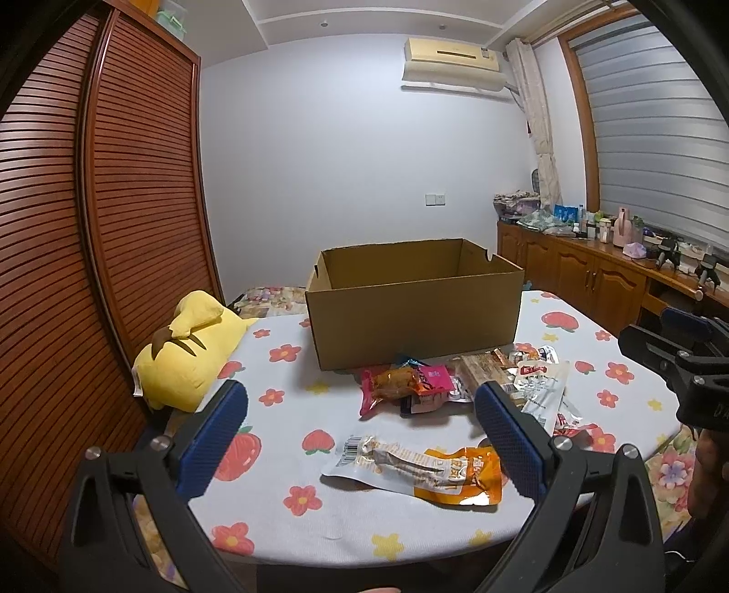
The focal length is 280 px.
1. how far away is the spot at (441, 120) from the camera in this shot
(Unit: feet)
6.0
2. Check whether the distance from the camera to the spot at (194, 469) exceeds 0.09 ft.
Yes.
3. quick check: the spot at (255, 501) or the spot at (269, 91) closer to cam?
spot at (255, 501)
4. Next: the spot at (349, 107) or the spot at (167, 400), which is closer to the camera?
spot at (167, 400)
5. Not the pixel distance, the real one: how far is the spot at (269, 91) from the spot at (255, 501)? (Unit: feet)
7.9
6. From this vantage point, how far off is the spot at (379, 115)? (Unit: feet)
5.9
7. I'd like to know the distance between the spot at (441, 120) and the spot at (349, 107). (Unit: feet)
2.4
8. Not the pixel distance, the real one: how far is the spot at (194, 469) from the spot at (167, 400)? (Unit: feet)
2.0
